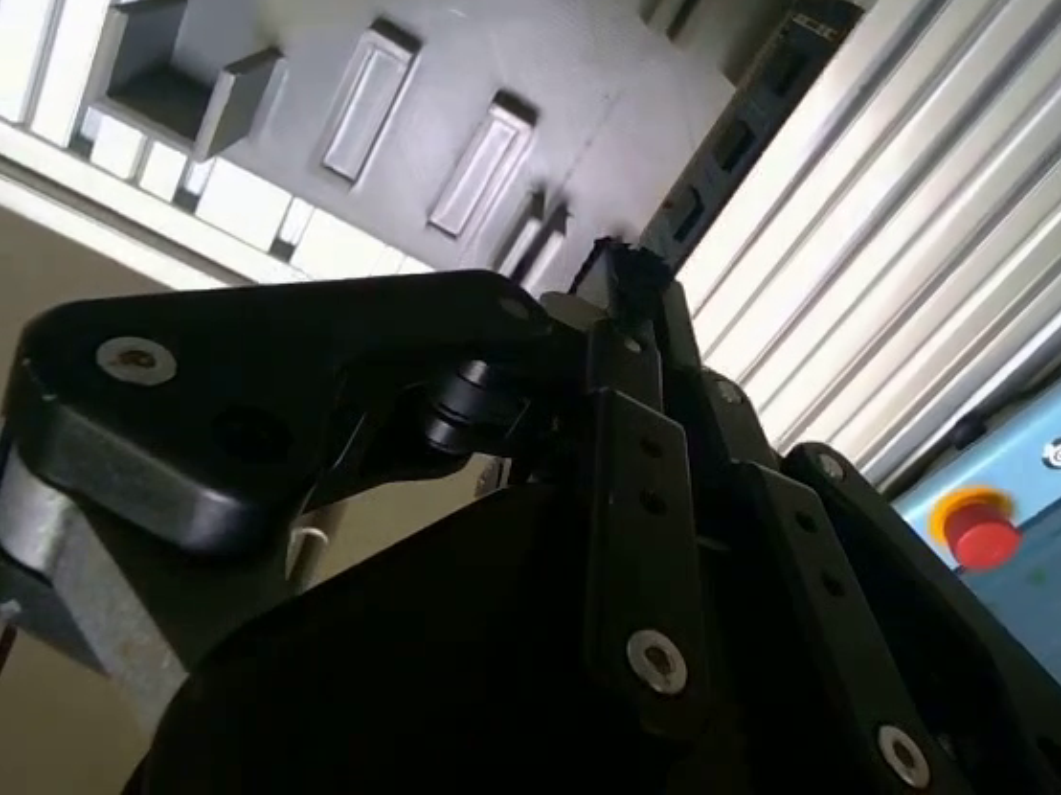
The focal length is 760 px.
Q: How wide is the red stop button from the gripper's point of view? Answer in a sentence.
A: The real-world width of the red stop button is close to 0.027 metres.
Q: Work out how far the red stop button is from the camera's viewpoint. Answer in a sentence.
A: The distance from the camera to the red stop button comes out to 0.323 metres.
